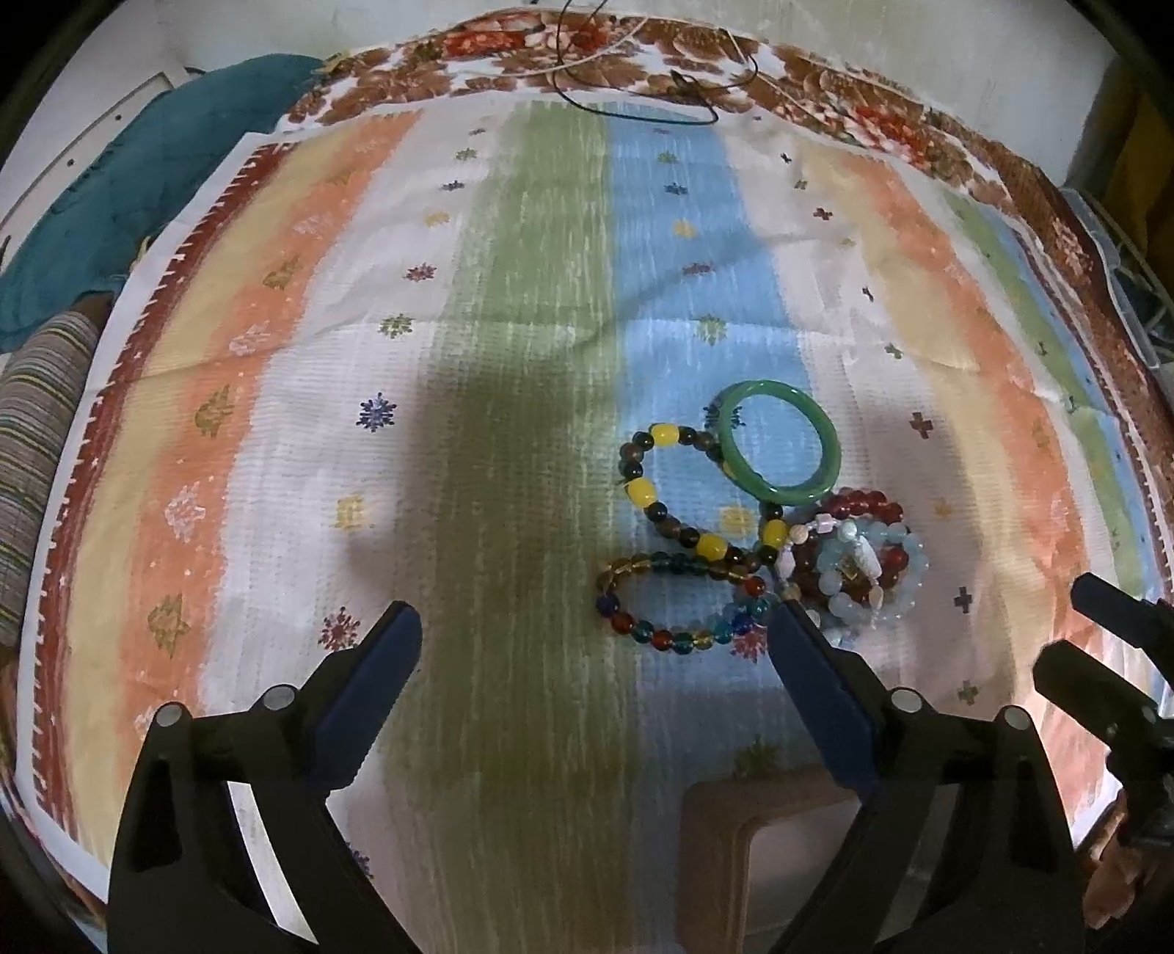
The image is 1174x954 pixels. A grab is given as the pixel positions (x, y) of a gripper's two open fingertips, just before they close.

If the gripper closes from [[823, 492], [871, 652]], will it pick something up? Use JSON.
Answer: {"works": true}

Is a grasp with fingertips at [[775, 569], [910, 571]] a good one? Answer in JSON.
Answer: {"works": false, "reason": "finger_hits_object"}

